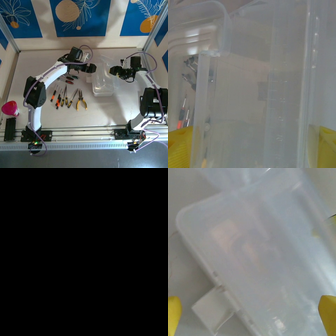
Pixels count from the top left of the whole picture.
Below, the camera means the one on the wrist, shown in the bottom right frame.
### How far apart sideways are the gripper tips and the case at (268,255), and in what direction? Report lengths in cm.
Around 4.3 cm right.

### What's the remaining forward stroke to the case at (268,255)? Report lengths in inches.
I'd say 7.9 in.

